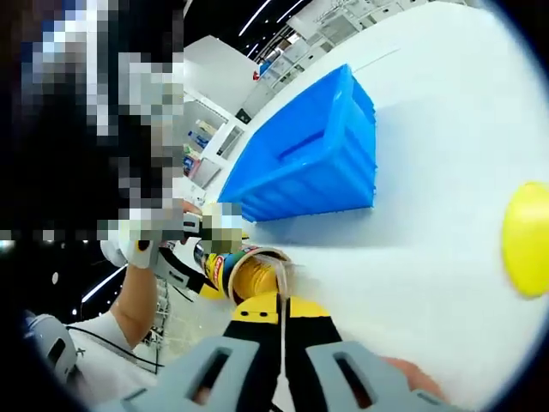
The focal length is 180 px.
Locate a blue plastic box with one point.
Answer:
(300,163)

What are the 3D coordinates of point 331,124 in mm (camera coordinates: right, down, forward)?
(33, -56, 112)

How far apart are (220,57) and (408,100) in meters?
3.39

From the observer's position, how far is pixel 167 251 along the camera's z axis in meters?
0.23

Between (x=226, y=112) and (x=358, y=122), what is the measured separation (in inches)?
47.77

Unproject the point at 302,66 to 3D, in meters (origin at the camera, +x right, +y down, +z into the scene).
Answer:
(0.241, -1.821, 1.822)

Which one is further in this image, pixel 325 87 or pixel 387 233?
pixel 325 87

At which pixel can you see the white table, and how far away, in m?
[429,129], 0.119 m

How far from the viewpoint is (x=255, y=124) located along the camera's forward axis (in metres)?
0.97

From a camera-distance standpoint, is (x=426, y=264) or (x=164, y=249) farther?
(x=164, y=249)

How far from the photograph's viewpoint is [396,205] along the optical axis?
0.408 ft

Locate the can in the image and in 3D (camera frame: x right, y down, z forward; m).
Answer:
(243,276), at (-0.035, 0.060, 0.147)

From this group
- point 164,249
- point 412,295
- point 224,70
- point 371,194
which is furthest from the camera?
point 224,70

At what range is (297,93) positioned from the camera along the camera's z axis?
0.60 metres

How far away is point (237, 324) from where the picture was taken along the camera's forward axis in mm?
65

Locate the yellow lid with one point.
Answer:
(527, 240)

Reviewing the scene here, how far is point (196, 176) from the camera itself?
1261 mm

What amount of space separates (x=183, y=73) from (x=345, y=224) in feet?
10.76

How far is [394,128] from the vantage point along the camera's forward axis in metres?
0.16

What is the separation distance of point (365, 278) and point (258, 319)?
0.282 ft

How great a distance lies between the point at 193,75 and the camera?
80.46 inches
